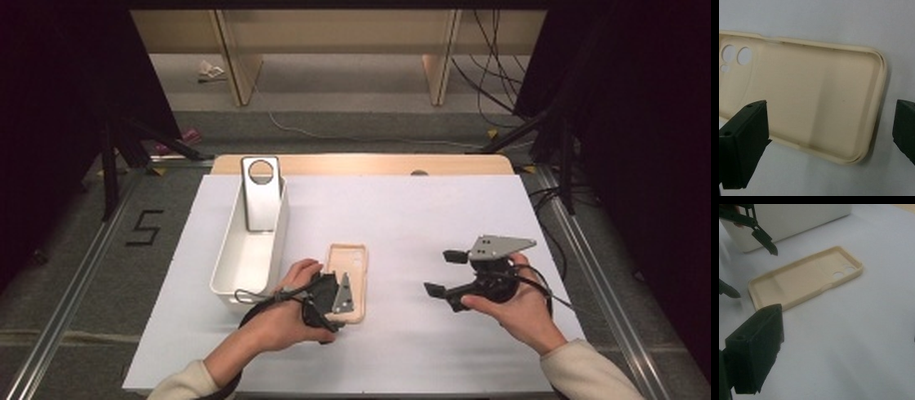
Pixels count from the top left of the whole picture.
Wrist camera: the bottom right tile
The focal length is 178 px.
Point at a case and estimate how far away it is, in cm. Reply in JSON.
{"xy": [805, 278], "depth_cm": 27.8}
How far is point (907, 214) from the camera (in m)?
0.396
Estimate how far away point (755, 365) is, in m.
0.067
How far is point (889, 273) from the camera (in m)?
0.273
